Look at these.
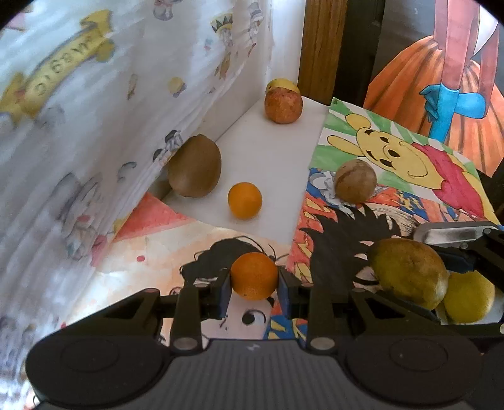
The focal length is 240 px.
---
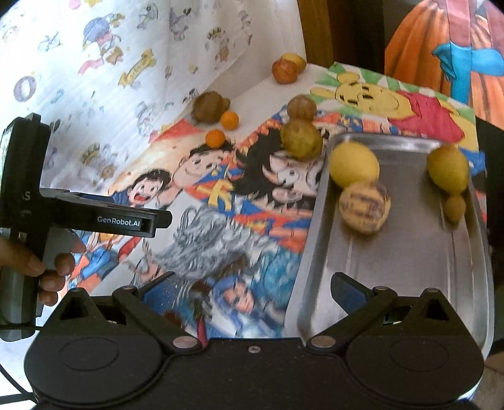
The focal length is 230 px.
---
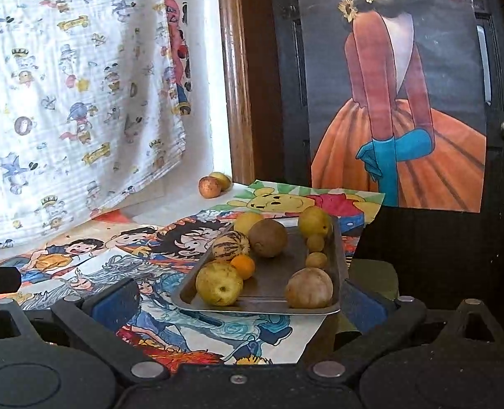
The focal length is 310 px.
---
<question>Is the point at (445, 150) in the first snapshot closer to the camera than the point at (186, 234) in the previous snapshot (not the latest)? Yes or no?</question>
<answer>No.</answer>
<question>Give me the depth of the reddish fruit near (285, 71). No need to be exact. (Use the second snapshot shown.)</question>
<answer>About 18 inches.</answer>
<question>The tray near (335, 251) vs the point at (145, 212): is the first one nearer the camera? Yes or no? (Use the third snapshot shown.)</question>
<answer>Yes.</answer>
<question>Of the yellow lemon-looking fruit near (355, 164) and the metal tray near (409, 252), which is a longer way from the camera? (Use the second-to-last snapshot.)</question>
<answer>The yellow lemon-looking fruit.</answer>
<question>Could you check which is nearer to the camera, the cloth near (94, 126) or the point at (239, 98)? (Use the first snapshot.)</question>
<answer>The cloth near (94, 126).</answer>
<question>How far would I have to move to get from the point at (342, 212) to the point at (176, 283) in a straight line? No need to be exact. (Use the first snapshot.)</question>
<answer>About 7 inches.</answer>
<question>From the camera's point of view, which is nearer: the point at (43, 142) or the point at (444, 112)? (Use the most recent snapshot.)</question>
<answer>The point at (43, 142).</answer>
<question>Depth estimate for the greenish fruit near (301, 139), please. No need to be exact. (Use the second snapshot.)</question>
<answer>About 11 inches.</answer>
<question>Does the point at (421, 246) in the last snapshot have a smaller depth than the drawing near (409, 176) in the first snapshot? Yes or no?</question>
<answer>No.</answer>
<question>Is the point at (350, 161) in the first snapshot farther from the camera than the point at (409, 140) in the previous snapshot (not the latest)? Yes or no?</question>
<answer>No.</answer>
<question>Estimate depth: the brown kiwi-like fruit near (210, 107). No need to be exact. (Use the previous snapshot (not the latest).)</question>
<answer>About 15 inches.</answer>
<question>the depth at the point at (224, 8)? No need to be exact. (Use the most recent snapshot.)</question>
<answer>About 31 inches.</answer>
